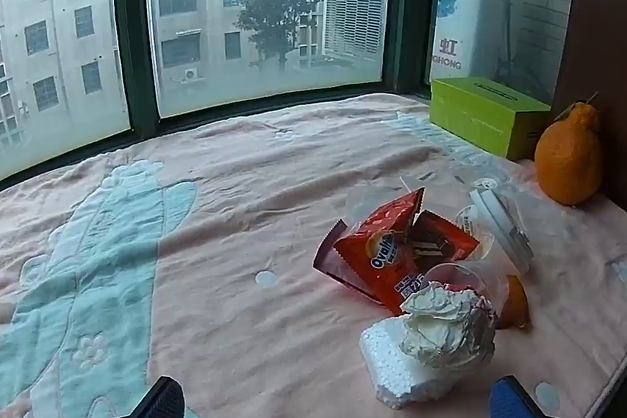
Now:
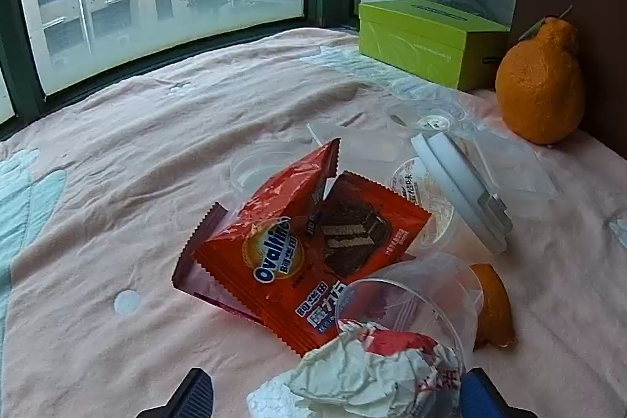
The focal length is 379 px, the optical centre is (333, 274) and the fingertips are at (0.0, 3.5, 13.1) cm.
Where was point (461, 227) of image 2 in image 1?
[498, 251]
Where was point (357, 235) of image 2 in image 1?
[432, 249]
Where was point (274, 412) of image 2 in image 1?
[381, 339]
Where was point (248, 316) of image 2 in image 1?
[361, 290]
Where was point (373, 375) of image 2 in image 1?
[449, 300]
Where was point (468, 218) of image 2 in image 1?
[504, 245]
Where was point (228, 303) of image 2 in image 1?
[349, 280]
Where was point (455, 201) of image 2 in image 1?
[496, 234]
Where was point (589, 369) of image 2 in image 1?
[582, 351]
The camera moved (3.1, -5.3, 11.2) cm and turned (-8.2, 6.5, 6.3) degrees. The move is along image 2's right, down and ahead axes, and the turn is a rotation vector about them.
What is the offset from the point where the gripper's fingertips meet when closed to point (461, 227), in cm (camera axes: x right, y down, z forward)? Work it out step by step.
Same point in image 1: (498, 251)
Lens distortion: small
Without the rotation = (498, 251) rotated by (8.2, -6.5, -6.3) degrees = (446, 182)
Disparity in y = 182 − 227 = -45 px
Pixels from centre = 182 − 274 = -92 px
Depth = (focal length × move down − pixels from centre × move ahead) ÷ disparity = (379 × (-5.3) − (-92) × 11.2) ÷ (-45) = (-2008.7 − (-1030.4)) ÷ (-45) = -978.3 ÷ (-45) = 21.7 cm
Right of the camera ≈ 7.7 cm
Down from the camera ≈ -2.9 cm
From the fingertips = (right, down, depth) − fingertips = (7.7, -2.9, 21.7) − (0.0, 3.5, 13.1) = (7.7, -6.4, 8.6) cm
Between the fingers? no
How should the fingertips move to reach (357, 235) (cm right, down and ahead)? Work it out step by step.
Same point in image 1: (432, 249)
Lens distortion: small
Without the rotation = (432, 249) rotated by (8.2, -6.5, -6.3) degrees = (383, 186)
Disparity in y = 186 − 235 = -49 px
Pixels from centre = 186 − 274 = -88 px
Depth = (focal length × move down − pixels from centre × move ahead) ÷ disparity = (379 × (-5.3) − (-88) × 11.2) ÷ (-49) = (-2008.7 − (-985.6)) ÷ (-49) = -1023.1 ÷ (-49) = 20.9 cm
Right of the camera = (x − centre x) × depth ÷ focal length = (357 − 333) × 20.9 ÷ 379 = 1.3 cm
Down from the camera = (y − centre y) × depth ÷ focal length = (235 − 274) × 20.9 ÷ 379 = -2.2 cm
From the fingertips = (right, down, depth) − fingertips = (1.3, -2.2, 20.9) − (0.0, 3.5, 13.1) = (1.3, -5.7, 7.8) cm
Between the fingers? no
